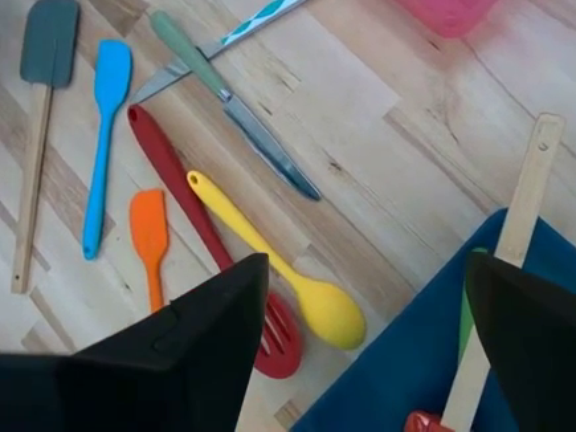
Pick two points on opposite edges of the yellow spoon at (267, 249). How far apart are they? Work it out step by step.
Real span: about 20.3 cm
Endpoints: (189, 171), (361, 343)
Span in pixels = sqrt((361 - 189)^2 + (343 - 171)^2) = 243 px
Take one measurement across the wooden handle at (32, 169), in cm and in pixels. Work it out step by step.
Real span: about 21.4 cm
Endpoints: (18, 293), (43, 85)
Span in pixels = sqrt((43 - 18)^2 + (293 - 85)^2) = 209 px
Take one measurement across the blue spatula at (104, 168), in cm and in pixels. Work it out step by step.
Real span: about 19.1 cm
Endpoints: (99, 242), (115, 40)
Span in pixels = sqrt((115 - 99)^2 + (242 - 40)^2) = 203 px
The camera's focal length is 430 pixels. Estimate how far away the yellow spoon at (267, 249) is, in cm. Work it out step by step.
Distance = focal length * real span / span in pixels = 430 * 20.3 / 243 = 35.9 cm
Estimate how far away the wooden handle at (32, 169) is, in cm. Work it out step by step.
Distance = focal length * real span / span in pixels = 430 * 21.4 / 209 = 44.0 cm
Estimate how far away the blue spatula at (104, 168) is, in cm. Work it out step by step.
Distance = focal length * real span / span in pixels = 430 * 19.1 / 203 = 40.5 cm
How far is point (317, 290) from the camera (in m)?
0.346
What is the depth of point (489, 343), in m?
0.093
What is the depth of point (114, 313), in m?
0.407
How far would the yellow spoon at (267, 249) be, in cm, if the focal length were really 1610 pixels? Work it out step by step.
Distance = focal length * real span / span in pixels = 1610 * 20.3 / 243 = 134.5 cm
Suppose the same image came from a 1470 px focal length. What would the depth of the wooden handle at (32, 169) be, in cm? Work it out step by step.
Distance = focal length * real span / span in pixels = 1470 * 21.4 / 209 = 150.5 cm
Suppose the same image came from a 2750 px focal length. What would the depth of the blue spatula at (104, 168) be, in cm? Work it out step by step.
Distance = focal length * real span / span in pixels = 2750 * 19.1 / 203 = 258.7 cm
